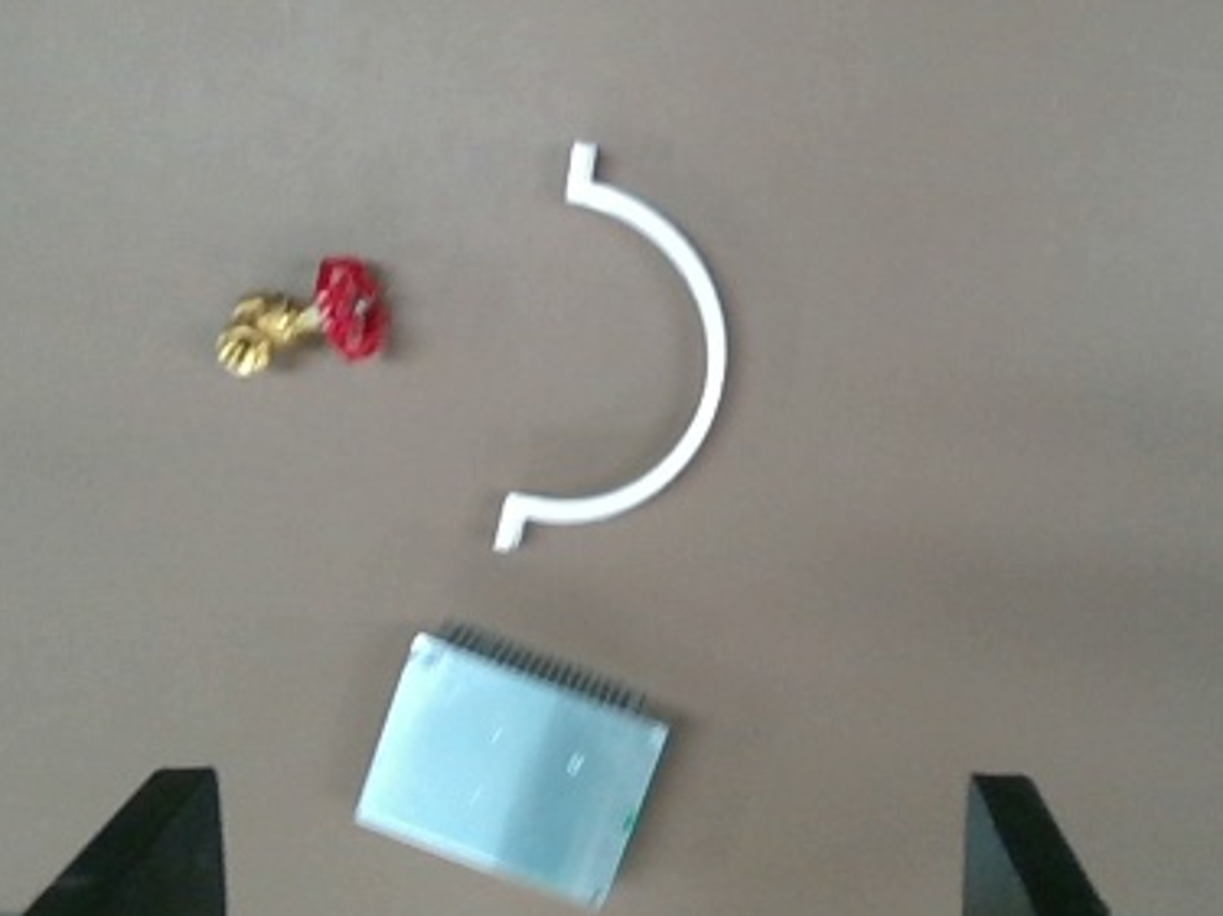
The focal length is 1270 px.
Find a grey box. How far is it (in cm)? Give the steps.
Position in the image: (510, 767)
Edges: (384, 727), (641, 821)
Span in pixels = √((641 − 384)² + (821 − 727)²) = 274 px
True span ≈ 13.3 cm
Distance = focal length × true span / span in pixels = 1270 × 13.3 / 274 = 61.6 cm
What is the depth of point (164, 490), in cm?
64.8
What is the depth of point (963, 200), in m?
0.61
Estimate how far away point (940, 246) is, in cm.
61.2
